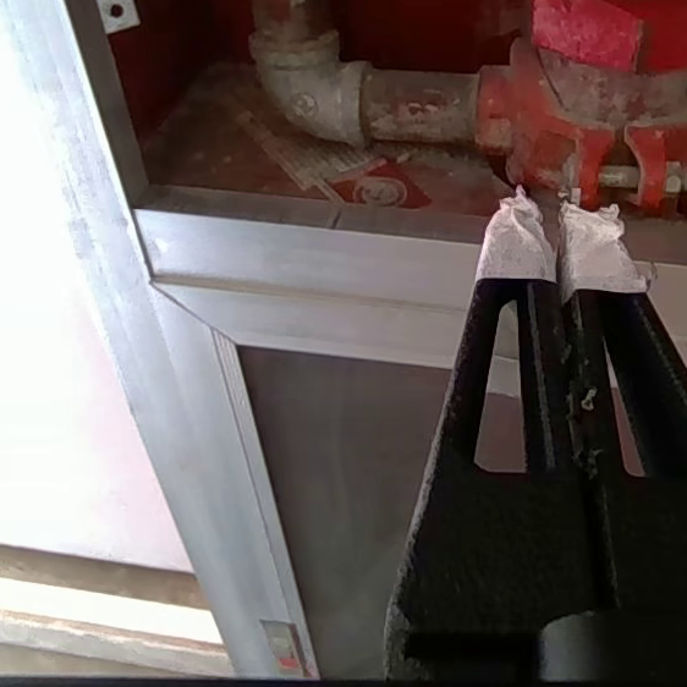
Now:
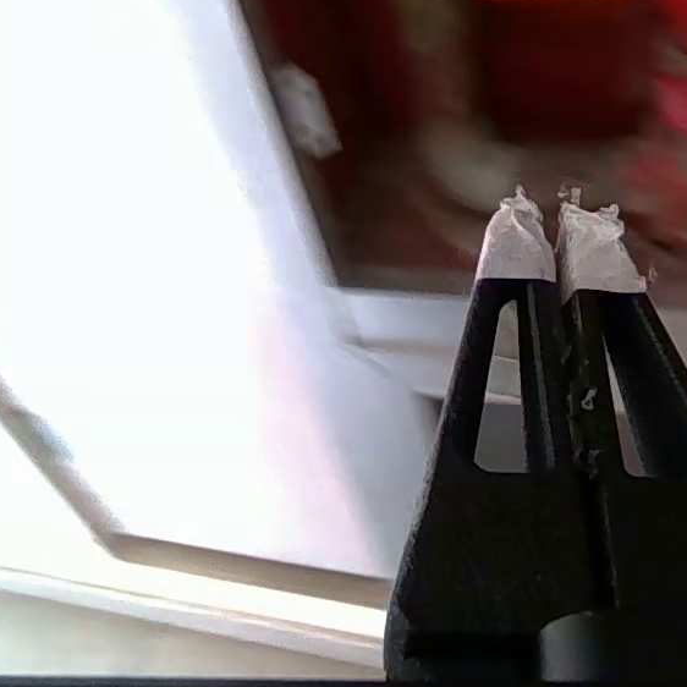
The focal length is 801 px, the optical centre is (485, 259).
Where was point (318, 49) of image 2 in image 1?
out of view
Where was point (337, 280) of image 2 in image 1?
[139, 197]
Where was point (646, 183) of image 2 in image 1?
[506, 114]
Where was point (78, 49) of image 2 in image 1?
out of view
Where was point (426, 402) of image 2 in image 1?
[241, 354]
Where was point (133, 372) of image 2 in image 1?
out of view
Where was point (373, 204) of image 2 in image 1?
[193, 122]
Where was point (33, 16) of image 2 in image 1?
out of view
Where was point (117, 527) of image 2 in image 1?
out of view
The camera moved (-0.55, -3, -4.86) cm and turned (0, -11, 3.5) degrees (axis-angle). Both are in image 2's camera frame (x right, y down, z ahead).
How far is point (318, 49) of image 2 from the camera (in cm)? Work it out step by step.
Match in image 1: out of view, so can't triangulate
Estimated depth: about 41.8 cm
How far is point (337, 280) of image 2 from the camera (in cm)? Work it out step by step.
Match in image 1: (139, 197)
Lens distortion: small
Corrected for the turn = (139, 197) rotated by (0, 11, -3.5) degrees = (306, 216)
Parallax in y = 216 - 280 = -64 px
Pixels from centre = 216 - 259 = -43 px
Depth = (focal length * move down - pixels from centre * move ahead) / parallax = (801 * (-3) - (-43) * (-4.86)) / (-64) = (-2403 - 208.98) / (-64) = -2611.98 / (-64) = 40.8 cm
